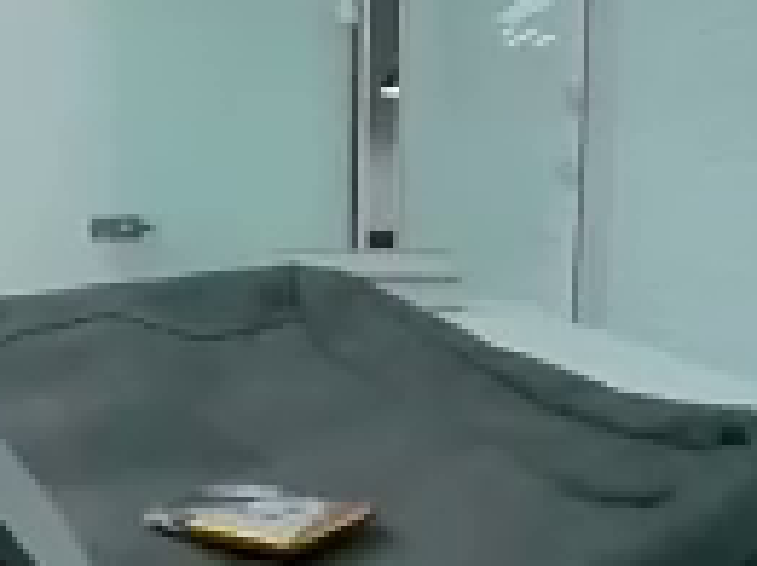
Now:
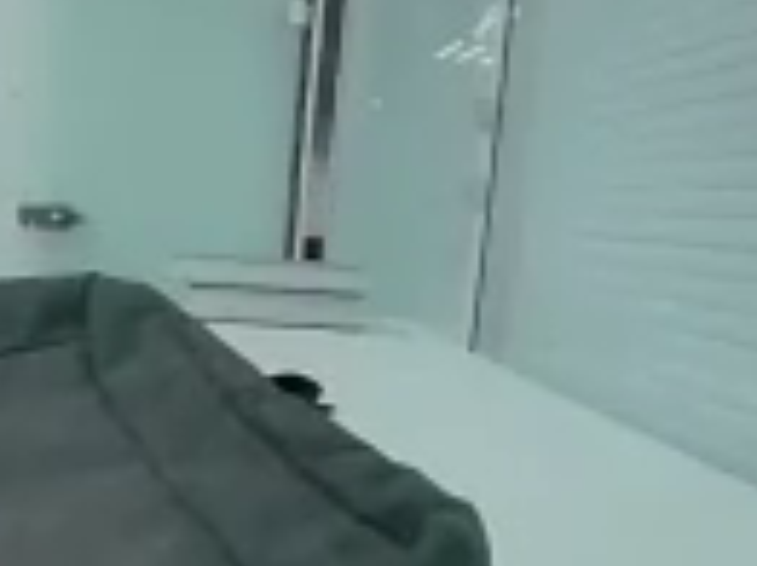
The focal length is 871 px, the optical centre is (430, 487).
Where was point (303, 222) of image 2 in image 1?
[367, 215]
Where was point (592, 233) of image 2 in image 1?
[690, 205]
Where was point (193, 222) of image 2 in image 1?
[261, 223]
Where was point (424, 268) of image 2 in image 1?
[513, 247]
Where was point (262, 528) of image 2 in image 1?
[551, 449]
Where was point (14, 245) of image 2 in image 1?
[91, 258]
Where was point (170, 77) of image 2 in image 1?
[226, 84]
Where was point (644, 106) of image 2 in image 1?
[734, 85]
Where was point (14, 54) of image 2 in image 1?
[72, 73]
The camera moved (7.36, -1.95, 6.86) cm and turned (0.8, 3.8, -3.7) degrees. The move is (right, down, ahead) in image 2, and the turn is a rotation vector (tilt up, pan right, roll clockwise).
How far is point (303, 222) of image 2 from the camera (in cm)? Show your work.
Same point in image 1: (367, 215)
Lens distortion: too large to triangulate
Depth ≈ 302.5 cm
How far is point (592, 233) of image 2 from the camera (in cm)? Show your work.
Same point in image 1: (690, 205)
Lens distortion: too large to triangulate
Depth ≈ 82.3 cm
